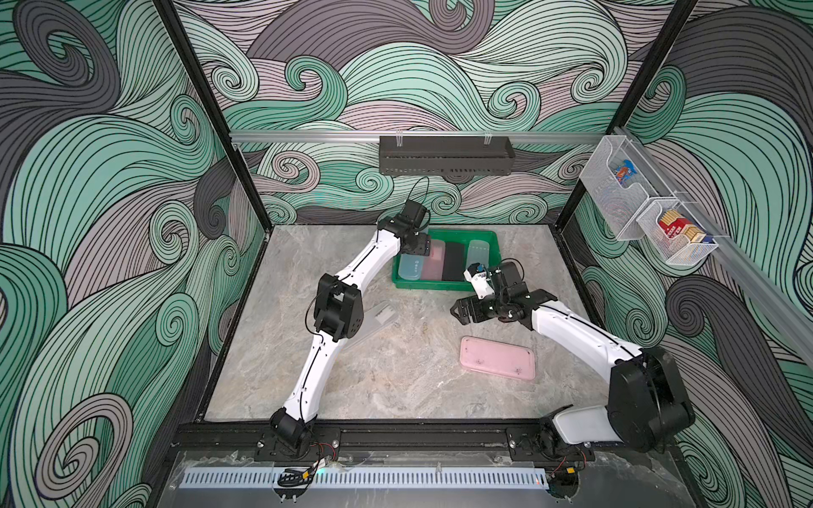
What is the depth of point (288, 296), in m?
1.027
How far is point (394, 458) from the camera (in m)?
0.736
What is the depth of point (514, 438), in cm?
75.8
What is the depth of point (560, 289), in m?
1.043
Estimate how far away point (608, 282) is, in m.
0.999
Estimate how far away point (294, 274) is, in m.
1.088
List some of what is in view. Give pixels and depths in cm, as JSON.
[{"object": "black pencil case", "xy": [453, 260], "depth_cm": 110.6}, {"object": "pink flat lidded box", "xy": [515, 361], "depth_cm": 85.5}, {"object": "white slotted cable duct", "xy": [519, 477], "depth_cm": 71.1}, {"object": "black base rail", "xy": [334, 443], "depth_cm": 74.3}]
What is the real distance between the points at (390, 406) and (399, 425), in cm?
5.1
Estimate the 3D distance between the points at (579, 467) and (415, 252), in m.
0.655
